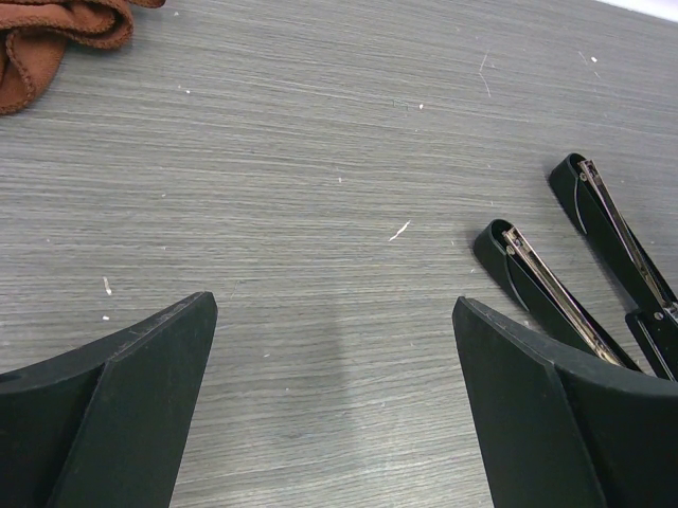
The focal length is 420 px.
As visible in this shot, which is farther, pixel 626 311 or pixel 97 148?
pixel 626 311

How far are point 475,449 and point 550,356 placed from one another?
0.631ft

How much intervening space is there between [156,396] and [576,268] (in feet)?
1.094

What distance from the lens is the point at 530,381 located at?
91 mm

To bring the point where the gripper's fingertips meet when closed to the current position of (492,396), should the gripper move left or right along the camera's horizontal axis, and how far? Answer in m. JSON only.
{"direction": "right", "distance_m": 0.044}

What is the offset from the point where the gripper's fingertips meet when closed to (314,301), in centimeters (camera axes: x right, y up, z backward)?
(-1.3, -1.1, -10.6)

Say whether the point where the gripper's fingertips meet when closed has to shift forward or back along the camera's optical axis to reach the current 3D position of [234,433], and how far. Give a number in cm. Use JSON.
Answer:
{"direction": "forward", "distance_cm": 6.6}

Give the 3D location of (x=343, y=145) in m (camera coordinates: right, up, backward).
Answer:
(0.003, 0.082, -0.308)

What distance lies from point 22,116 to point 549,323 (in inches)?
14.20

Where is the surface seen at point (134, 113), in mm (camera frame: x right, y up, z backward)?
(-132, 91, -265)

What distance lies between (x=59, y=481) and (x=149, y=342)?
0.033m

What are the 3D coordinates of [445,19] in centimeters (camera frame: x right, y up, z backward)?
(10.4, 23.2, -40.3)

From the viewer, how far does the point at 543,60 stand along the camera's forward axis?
0.429 metres

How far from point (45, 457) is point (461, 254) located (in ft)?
0.908

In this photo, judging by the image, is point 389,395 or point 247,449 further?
point 389,395

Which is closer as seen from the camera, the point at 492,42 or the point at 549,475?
the point at 549,475

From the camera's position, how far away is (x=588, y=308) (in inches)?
12.67

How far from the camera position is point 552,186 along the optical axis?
0.359 metres

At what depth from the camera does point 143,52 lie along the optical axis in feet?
0.932

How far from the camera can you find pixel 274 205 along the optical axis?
10.70 inches

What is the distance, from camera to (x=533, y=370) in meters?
0.089

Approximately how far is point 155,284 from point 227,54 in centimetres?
18.2

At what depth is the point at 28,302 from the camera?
0.209 meters

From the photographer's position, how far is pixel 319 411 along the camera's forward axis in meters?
0.232

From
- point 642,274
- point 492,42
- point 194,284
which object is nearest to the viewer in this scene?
point 194,284

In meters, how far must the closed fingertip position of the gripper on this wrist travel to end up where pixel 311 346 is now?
0.103

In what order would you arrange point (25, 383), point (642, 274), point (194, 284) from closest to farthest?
point (25, 383), point (194, 284), point (642, 274)
